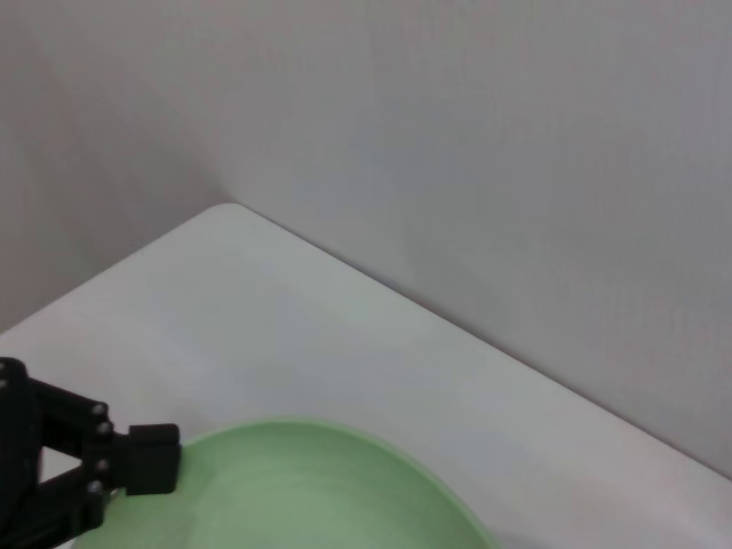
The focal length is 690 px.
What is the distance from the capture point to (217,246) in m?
0.69

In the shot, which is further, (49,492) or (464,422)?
(464,422)

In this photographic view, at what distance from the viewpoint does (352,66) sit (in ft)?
1.49

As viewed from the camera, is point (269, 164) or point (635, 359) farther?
point (269, 164)

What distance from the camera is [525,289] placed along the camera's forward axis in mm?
481

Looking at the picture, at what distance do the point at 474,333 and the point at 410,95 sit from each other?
0.21 metres

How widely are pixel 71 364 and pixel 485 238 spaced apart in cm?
36.5

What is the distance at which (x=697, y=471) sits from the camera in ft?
1.45

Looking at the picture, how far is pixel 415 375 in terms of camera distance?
531 mm

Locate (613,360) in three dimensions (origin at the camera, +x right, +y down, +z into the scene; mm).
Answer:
(159, 56, 461)

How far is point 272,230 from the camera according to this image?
0.70 m

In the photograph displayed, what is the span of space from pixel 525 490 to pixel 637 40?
0.28 meters

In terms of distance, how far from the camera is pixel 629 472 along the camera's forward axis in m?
0.45

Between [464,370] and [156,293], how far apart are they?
0.30 meters

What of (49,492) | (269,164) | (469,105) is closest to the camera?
(49,492)

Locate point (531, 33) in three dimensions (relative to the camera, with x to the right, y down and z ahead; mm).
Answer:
(78, -121, 348)

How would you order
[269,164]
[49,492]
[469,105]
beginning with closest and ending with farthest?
[49,492] < [469,105] < [269,164]

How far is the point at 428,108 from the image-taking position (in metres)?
0.43

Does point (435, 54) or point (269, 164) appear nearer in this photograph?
point (435, 54)

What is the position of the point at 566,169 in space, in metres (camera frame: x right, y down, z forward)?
(0.108, -0.060, 0.389)

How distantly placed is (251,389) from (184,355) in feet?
0.25

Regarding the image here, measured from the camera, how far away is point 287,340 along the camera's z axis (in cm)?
58.1

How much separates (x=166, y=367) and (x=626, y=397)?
1.164 ft
